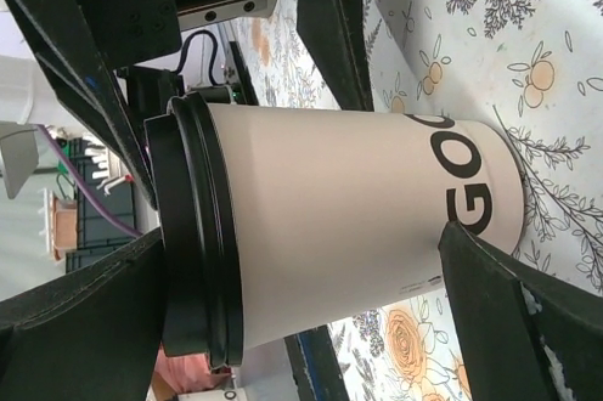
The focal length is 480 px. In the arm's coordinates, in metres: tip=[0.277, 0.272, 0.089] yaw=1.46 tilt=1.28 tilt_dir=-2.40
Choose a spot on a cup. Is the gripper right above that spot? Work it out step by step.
Cup: pixel (304, 218)
Where the gripper would land: (510, 211)
Offset right in the image ≈ 0.015 m, after correcting for the viewing angle (in raw pixels, the point is left of the landing spot)
Offset up in the image ≈ 0.011 m
Image right, in the arm's axes = (cos(yaw), sin(yaw)) = (cos(1.46), sin(1.46)) = (0.111, 0.994)
Image up, in the arm's axes = (-sin(yaw), cos(yaw)) = (-0.994, 0.111)
Move = offset right × image right + offset up × image up = 0.015 × (0.111, 0.994) + 0.011 × (-0.994, 0.111) = (-0.009, 0.016) m
Goal = tip + move = (0.277, 0.272) + (-0.009, 0.016) = (0.268, 0.288) m
Distance to move = √((-0.009)² + 0.016²) = 0.018 m
Lined up (within 0.02 m)? 0.018 < 0.02, so yes
